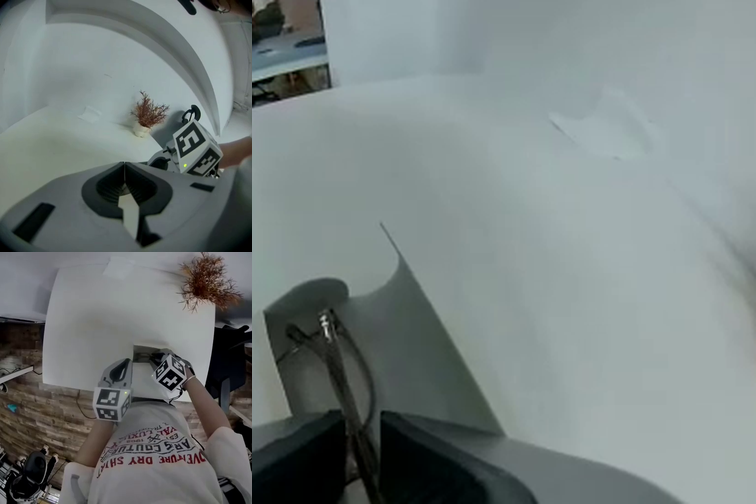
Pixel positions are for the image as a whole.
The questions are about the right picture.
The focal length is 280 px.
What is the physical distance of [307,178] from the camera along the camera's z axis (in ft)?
0.689

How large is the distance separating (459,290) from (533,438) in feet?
0.310

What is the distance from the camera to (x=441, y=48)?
1.978 ft

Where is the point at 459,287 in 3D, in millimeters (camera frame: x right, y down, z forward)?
(-27, 22, 178)

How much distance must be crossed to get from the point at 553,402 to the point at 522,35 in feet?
1.734

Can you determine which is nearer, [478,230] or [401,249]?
[401,249]

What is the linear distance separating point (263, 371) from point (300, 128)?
0.312 m

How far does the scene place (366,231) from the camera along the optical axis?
0.185 meters

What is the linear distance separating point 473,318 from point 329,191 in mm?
164

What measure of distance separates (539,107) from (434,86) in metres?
0.172

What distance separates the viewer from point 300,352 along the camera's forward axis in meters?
0.112

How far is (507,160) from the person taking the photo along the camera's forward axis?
30.2cm

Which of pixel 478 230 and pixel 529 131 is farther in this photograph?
pixel 529 131

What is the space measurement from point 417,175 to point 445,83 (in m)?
0.304

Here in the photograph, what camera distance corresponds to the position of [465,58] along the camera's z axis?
1.847 ft

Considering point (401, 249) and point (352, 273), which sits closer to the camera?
point (352, 273)

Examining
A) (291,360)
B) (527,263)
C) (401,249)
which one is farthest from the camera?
(527,263)

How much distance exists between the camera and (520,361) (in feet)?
0.518

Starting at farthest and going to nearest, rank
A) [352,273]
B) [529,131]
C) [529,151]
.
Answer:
[529,131], [529,151], [352,273]

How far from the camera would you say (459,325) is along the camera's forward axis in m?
0.160

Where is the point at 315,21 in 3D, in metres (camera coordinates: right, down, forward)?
(-1.058, -1.651, 1.298)

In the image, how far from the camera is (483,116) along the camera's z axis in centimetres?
37.5

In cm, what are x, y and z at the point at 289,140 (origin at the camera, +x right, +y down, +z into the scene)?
(-23.8, -14.5, 25.0)
